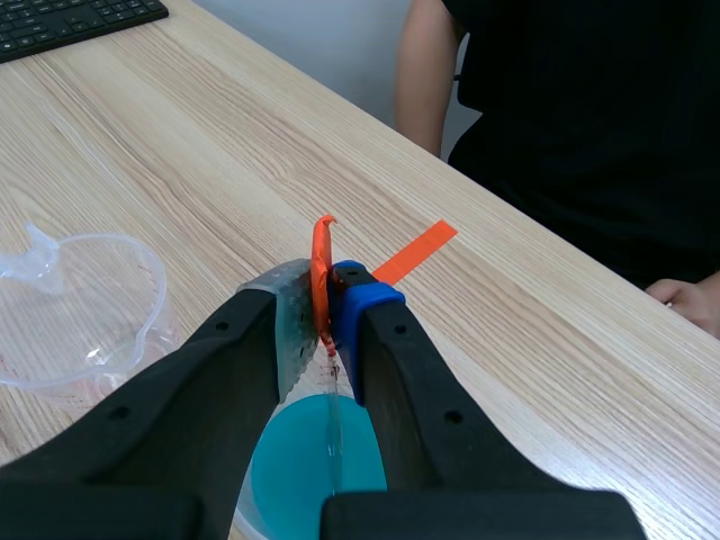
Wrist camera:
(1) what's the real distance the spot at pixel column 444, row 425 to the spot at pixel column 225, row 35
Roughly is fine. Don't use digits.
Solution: six hundred twenty-five millimetres
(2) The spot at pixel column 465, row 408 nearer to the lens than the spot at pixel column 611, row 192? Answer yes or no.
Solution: yes
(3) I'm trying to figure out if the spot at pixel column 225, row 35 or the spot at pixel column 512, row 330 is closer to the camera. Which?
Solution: the spot at pixel column 512, row 330
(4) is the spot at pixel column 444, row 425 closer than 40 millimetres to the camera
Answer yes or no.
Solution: no
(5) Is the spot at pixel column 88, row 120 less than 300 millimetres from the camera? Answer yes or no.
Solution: no
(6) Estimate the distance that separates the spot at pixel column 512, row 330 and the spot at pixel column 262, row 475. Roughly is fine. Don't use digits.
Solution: two hundred millimetres
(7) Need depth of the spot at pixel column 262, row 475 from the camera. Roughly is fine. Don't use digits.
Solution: two hundred thirty-four millimetres
